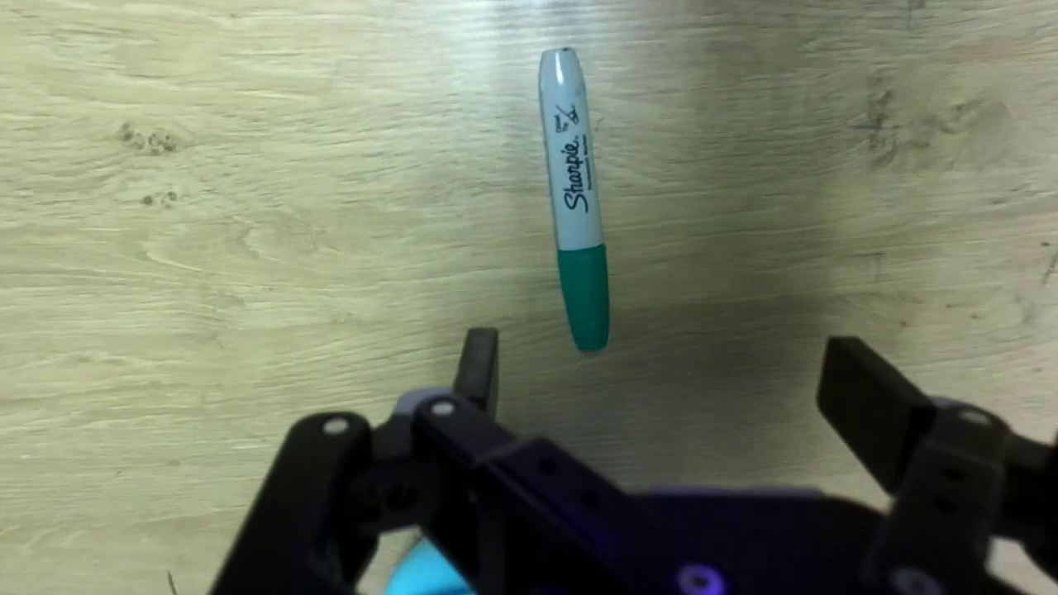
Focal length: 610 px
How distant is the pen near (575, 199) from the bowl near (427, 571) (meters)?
0.210 m
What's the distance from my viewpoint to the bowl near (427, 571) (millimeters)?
323 mm
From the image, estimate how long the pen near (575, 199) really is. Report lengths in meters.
0.142 m
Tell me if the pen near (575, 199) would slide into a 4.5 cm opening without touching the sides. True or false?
true
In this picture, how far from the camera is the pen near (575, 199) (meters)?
0.275 m
